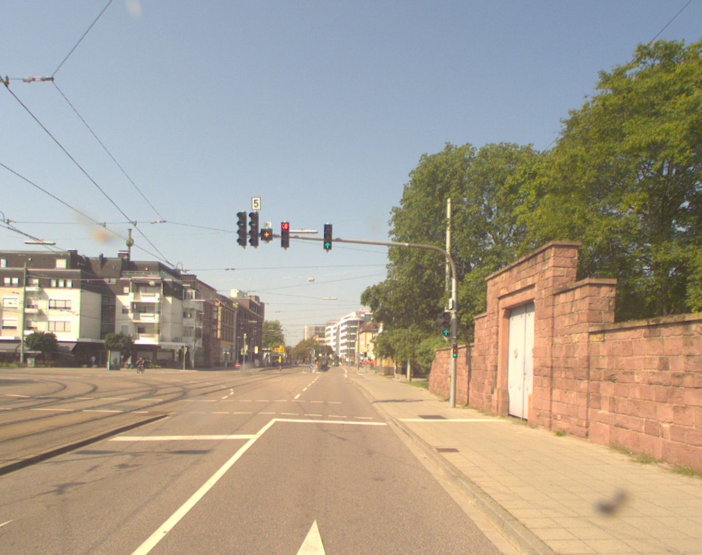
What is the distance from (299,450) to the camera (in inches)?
341

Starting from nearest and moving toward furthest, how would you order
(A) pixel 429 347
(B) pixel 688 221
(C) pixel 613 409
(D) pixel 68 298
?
(C) pixel 613 409 → (B) pixel 688 221 → (A) pixel 429 347 → (D) pixel 68 298

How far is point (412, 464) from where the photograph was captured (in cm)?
768

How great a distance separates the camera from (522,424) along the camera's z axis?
12.0 meters

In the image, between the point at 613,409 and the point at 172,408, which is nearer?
the point at 613,409

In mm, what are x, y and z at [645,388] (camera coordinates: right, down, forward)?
(4241, 1601, 7620)

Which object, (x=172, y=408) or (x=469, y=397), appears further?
(x=469, y=397)

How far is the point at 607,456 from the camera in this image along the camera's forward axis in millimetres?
7535

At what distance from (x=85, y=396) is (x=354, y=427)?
13.5 metres

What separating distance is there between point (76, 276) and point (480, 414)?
66.1 metres

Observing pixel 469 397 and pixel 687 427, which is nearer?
pixel 687 427

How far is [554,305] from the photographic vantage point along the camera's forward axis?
36.3 feet

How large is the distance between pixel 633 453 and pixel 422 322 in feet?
95.4

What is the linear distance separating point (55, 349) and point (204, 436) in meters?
62.0

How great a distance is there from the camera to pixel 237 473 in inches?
267

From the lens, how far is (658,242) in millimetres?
16242

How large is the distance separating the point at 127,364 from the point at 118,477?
67.2 m

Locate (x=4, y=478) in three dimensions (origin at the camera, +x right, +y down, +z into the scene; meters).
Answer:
(-4.59, 2.60, 6.50)

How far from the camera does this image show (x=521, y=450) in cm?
809

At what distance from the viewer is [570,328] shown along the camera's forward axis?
10.1 m

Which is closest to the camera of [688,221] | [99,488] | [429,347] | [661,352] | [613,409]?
[99,488]

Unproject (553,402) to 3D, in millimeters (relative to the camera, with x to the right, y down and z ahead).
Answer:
(4103, 2524, 10647)

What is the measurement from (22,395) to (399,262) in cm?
1799
